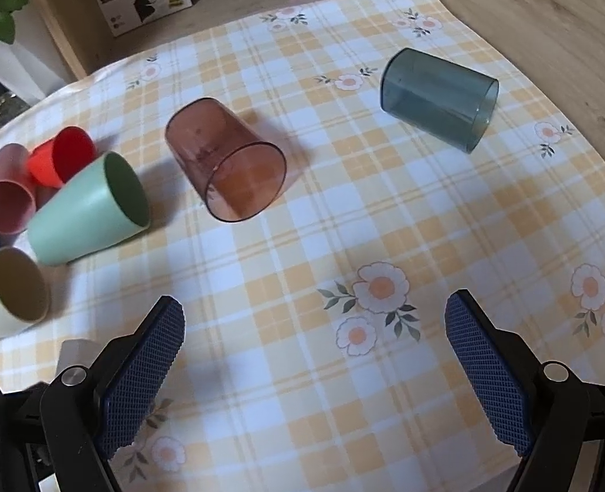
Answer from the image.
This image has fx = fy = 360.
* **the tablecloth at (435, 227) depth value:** 26.5 cm
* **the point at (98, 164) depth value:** 24.5 cm
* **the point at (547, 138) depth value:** 29.0 cm
